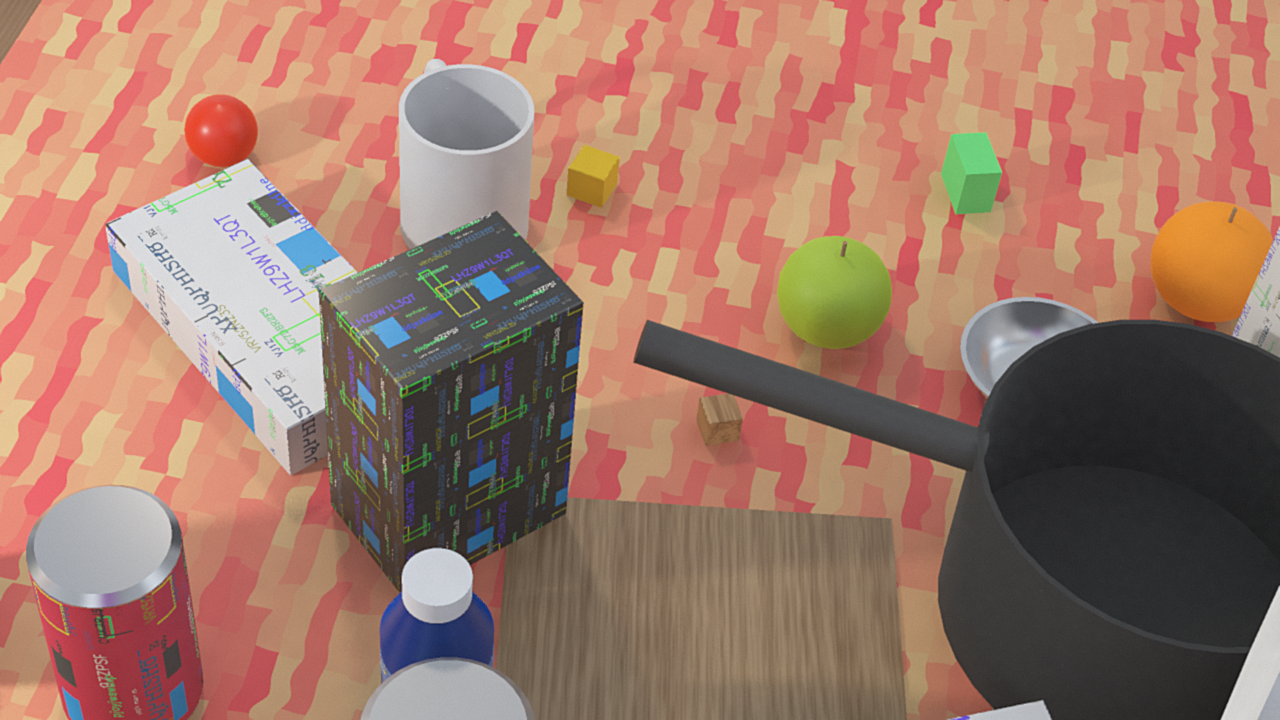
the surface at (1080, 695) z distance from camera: 0.946 meters.
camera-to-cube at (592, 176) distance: 1.198 meters.
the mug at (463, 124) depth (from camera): 1.181 meters.
